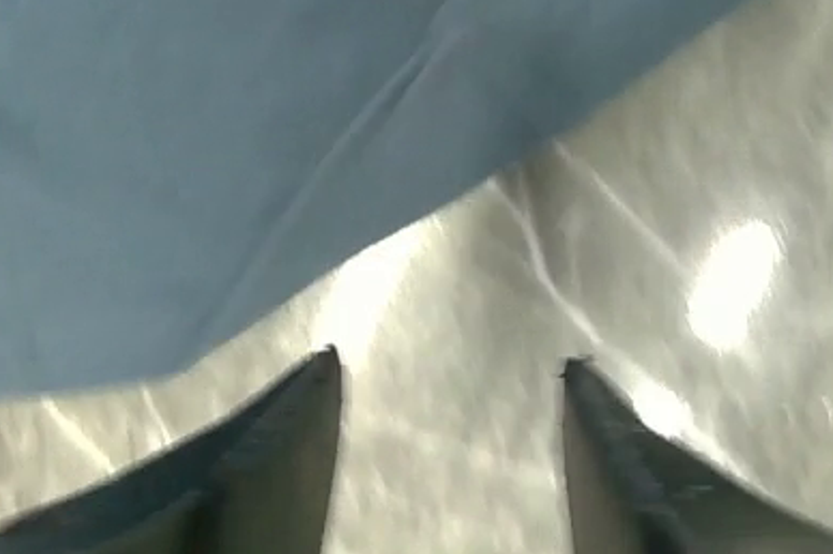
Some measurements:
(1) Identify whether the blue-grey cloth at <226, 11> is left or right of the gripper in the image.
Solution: Left
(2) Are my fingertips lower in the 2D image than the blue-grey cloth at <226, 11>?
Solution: Yes
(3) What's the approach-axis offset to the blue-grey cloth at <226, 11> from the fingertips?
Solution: 11.5 cm
